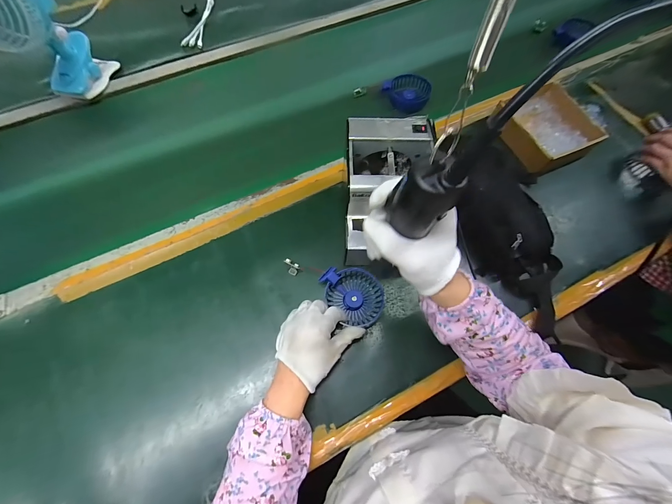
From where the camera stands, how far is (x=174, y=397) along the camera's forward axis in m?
0.40

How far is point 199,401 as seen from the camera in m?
0.40

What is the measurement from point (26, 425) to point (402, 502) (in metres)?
0.49

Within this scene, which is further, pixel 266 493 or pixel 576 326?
pixel 576 326

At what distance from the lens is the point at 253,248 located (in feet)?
1.58

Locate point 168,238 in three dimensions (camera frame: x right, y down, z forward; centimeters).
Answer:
(-28.8, -2.3, 48.9)

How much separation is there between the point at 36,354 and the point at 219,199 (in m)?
0.36

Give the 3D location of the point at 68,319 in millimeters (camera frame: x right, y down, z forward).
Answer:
(-418, 106, 443)

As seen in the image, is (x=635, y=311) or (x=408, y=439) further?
(x=635, y=311)

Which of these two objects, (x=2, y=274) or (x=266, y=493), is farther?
(x=2, y=274)

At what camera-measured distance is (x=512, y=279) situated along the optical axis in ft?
1.47

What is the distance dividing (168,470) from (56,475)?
14.1cm

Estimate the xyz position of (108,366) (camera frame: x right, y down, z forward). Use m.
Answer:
(-0.337, 0.170, 0.422)

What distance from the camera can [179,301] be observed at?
454 mm

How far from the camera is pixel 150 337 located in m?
0.44

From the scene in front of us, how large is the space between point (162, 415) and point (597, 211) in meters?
0.80

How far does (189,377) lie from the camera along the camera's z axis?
41.5 centimetres

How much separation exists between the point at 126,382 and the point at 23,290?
23.4cm

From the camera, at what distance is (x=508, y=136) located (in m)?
0.53

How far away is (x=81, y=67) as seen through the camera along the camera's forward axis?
58.3cm

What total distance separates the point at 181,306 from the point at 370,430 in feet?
1.11

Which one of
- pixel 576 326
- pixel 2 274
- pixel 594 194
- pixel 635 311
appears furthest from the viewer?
pixel 576 326

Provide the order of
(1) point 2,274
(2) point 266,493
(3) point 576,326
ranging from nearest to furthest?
(2) point 266,493 < (1) point 2,274 < (3) point 576,326
